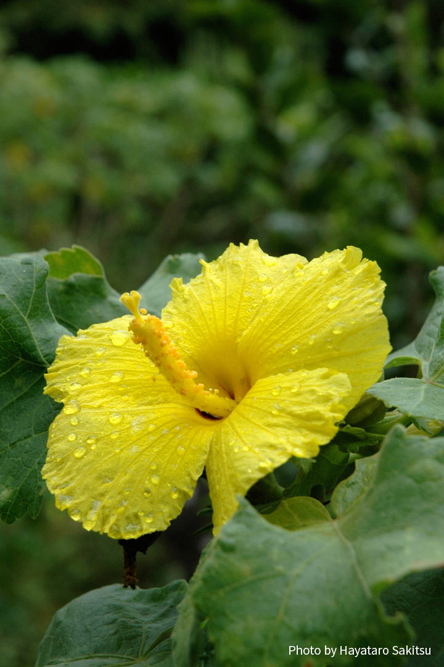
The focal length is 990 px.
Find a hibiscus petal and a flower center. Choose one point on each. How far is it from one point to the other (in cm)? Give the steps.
Hibiscus petal: pixel (120, 435), depth ≈ 27.3 cm
Flower center: pixel (172, 360), depth ≈ 28.2 cm
Gap in the image plane ≈ 2.5 cm
Depth gap = 28.2 - 27.3 = 0.9 cm
Total distance = √(gap in the image plane² + depth gap²) = √(2.5² + 0.9²) = 2.7 cm
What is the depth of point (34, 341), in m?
0.310
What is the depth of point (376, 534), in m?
0.235
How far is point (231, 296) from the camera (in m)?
0.300
